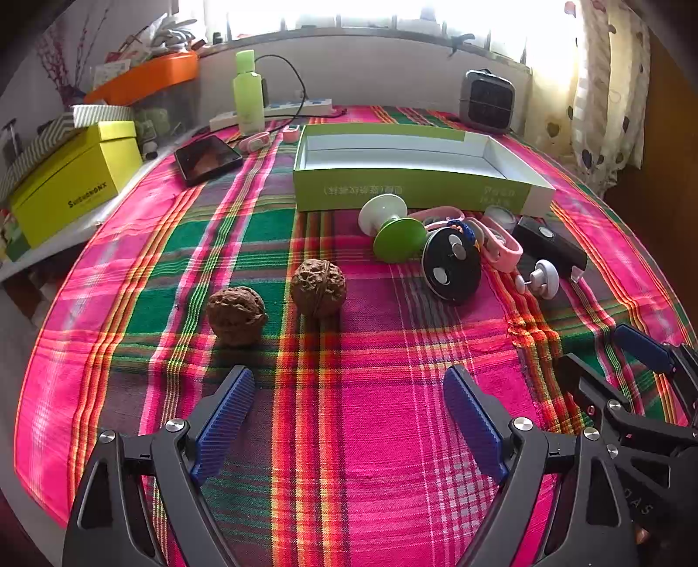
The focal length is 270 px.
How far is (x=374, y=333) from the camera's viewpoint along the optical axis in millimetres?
134

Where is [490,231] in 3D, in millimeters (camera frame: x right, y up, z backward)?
(96, 44, -162)

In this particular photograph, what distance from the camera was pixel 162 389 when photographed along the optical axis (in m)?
0.109

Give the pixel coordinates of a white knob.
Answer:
[543, 273]

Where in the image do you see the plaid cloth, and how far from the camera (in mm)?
[393,436], 100 mm

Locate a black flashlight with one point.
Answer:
[550,244]

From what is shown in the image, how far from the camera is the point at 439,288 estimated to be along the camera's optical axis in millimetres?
137

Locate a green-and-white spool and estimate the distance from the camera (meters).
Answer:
(391, 227), 0.143 meters

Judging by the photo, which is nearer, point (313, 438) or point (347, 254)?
point (313, 438)

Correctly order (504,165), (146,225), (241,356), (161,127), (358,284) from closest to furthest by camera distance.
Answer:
(241,356) < (358,284) < (146,225) < (504,165) < (161,127)

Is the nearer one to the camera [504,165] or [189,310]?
[189,310]

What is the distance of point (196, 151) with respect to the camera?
29.9 cm

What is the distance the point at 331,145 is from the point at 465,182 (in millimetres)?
176

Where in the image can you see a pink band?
(502, 247)

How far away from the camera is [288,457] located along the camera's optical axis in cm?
9.4

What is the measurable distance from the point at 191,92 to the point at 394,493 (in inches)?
31.47

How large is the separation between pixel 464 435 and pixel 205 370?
12.1 centimetres

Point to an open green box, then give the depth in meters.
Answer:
(415, 192), 0.192 meters

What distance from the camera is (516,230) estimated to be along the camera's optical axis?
17.1 cm

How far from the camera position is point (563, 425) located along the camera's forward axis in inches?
3.64

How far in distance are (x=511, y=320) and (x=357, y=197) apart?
139 millimetres

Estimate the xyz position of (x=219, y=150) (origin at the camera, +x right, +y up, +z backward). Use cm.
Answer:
(-17.4, 19.6, -29.1)

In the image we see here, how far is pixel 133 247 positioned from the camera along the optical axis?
0.185m
